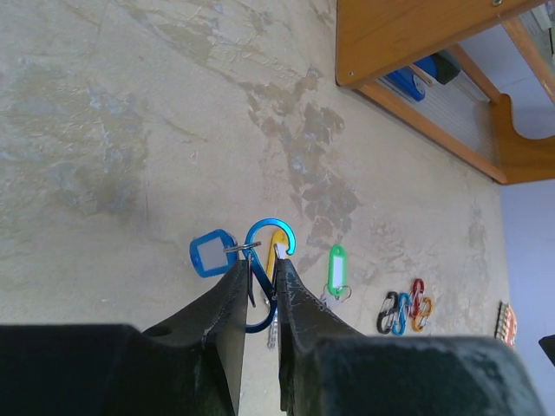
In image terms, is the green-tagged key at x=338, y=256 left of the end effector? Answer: No
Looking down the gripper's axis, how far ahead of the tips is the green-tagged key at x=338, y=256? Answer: Estimated 10.9 centimetres.
